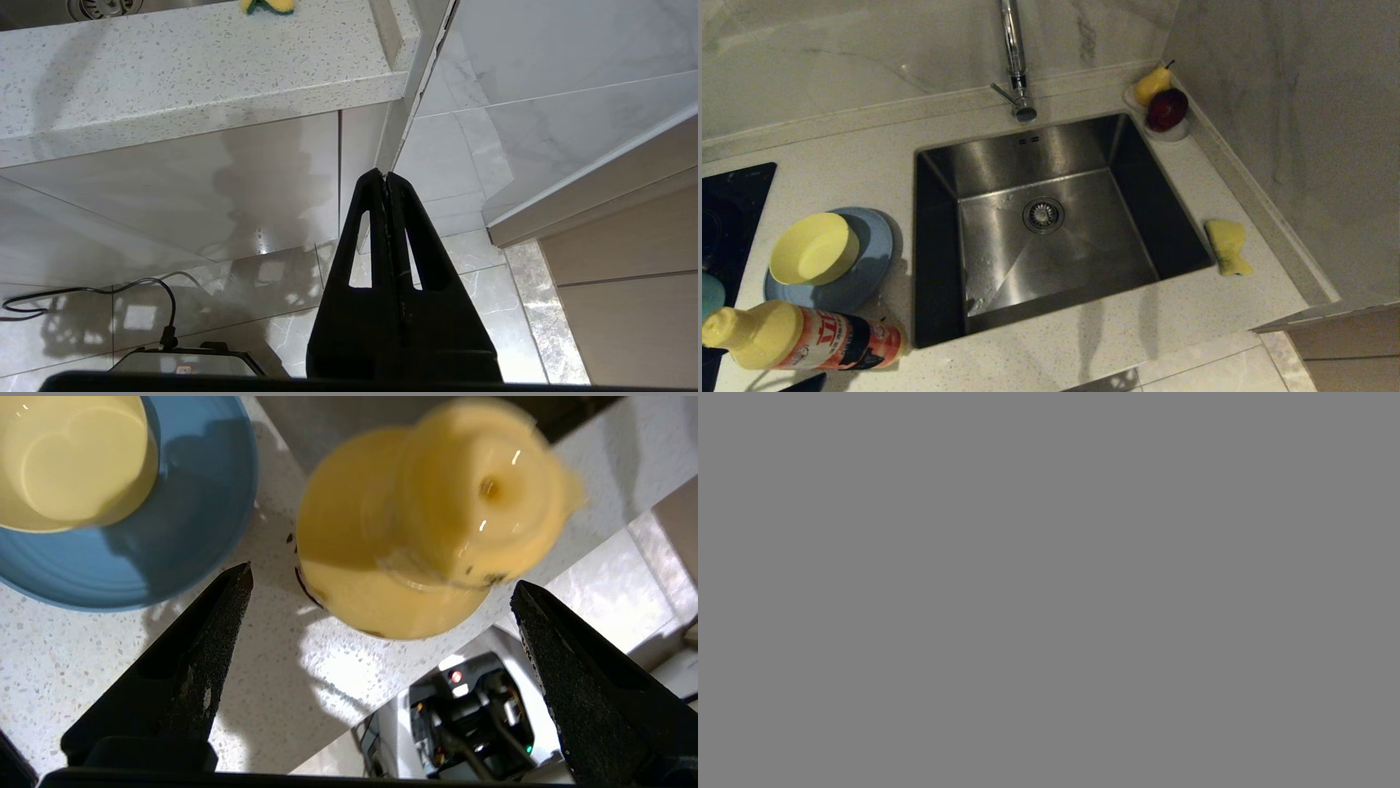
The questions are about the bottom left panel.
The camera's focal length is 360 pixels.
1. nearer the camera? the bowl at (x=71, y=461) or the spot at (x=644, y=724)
the spot at (x=644, y=724)
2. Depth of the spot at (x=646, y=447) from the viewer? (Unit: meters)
around 0.327m
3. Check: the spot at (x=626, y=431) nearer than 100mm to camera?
no
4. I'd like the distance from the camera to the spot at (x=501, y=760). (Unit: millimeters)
around 933mm
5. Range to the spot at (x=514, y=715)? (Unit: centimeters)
around 95.5cm
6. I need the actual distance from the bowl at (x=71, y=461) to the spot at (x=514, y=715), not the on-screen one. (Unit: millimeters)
around 1040mm
